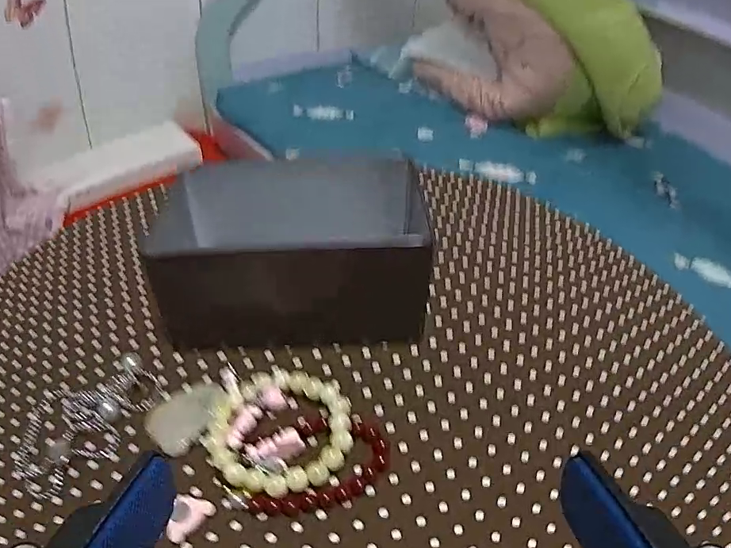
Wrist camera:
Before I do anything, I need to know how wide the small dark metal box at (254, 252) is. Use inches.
Approx. 5 in.

